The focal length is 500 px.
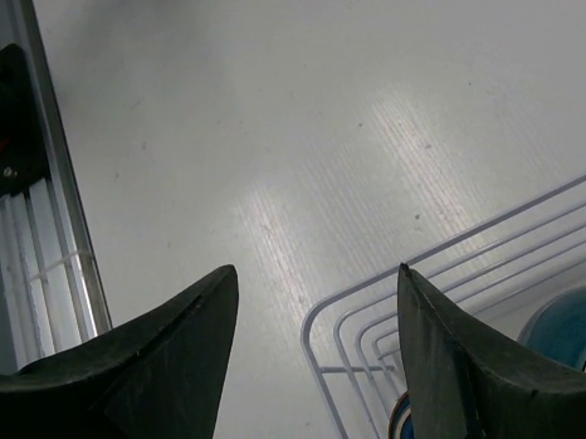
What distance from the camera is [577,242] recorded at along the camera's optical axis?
0.335m

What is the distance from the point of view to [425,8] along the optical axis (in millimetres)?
439

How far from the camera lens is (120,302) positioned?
0.464 meters

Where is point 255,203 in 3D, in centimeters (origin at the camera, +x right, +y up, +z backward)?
(-3.2, 1.4, -44.3)

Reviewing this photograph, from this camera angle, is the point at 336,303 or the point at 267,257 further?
the point at 267,257

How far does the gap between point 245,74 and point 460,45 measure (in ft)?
0.674

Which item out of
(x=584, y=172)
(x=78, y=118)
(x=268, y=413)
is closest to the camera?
(x=584, y=172)

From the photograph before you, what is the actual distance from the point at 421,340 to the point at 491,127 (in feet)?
1.063

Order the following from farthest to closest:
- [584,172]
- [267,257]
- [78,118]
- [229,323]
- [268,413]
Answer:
[78,118], [267,257], [268,413], [584,172], [229,323]

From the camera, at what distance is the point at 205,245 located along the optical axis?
44.9cm

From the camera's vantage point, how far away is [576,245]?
334 mm

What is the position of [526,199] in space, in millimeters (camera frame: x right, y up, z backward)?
(175, 15, -357)

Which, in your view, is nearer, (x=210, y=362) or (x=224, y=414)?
(x=210, y=362)

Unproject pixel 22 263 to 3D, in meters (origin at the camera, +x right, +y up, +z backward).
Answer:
(-0.272, -0.044, -0.519)

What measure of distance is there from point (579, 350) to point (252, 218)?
0.911 ft

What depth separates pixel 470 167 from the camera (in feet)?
1.247

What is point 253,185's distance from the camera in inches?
17.69

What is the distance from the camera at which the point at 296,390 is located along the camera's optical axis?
379mm

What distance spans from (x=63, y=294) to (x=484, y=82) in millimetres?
430

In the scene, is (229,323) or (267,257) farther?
(267,257)

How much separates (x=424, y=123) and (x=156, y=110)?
0.277 meters

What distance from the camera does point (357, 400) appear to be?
36.0 centimetres

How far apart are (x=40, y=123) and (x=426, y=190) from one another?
0.433m
